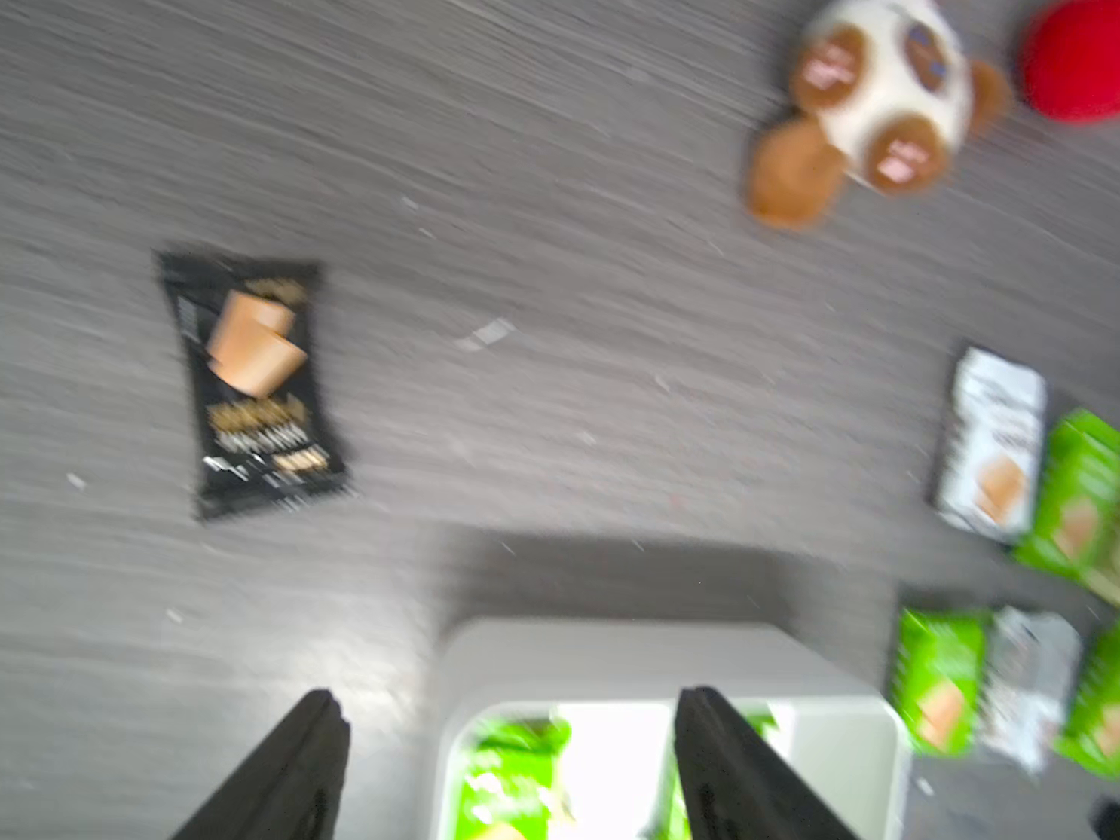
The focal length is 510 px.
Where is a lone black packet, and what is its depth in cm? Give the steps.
Location: (252, 381)
Edge pixels: (237, 257), (270, 505)
Span in the image = sqrt((270 - 237)^2 + (505 - 257)^2) = 250 px
True span: about 8.9 cm
Distance from the camera = focal length * true span / span in the image = 510 * 8.9 / 250 = 18.2 cm
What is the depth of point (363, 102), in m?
0.195
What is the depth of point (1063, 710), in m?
0.278
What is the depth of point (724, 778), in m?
0.080
